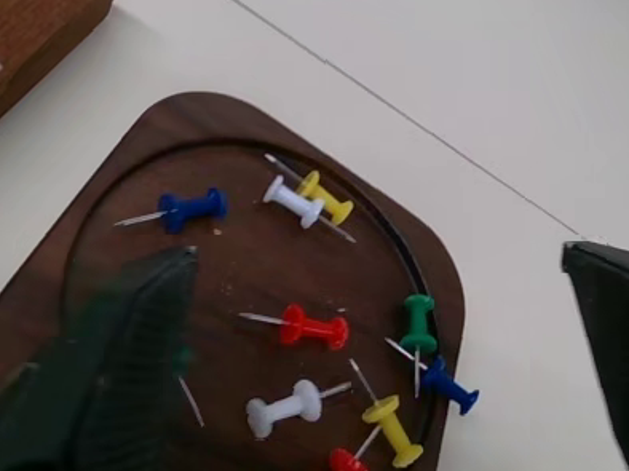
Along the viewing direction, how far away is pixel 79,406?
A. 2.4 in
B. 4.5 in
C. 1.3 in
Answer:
A
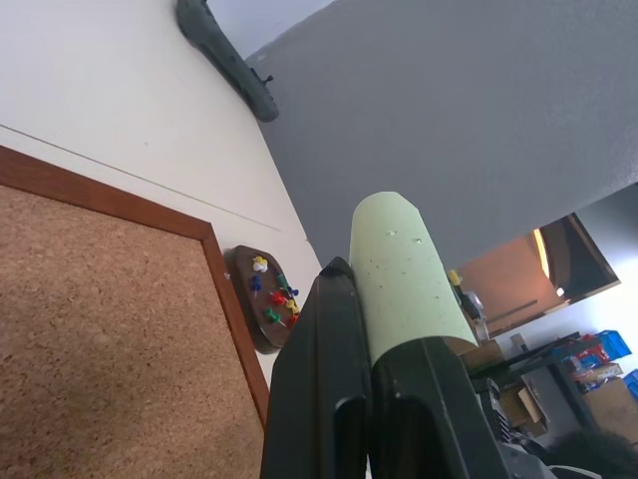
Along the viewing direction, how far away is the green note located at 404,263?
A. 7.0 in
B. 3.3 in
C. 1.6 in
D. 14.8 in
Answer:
B
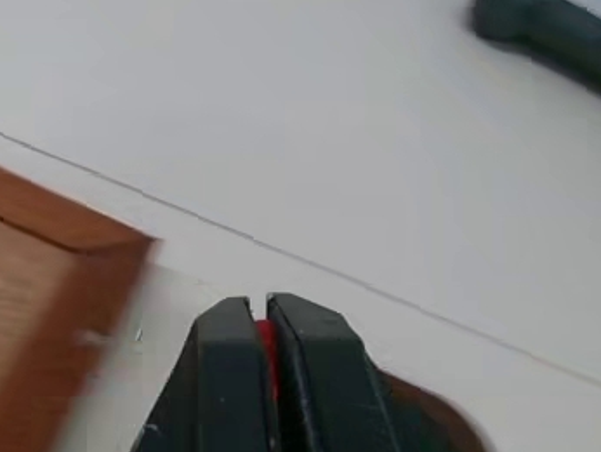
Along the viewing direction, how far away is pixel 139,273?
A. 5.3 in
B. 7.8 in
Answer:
B
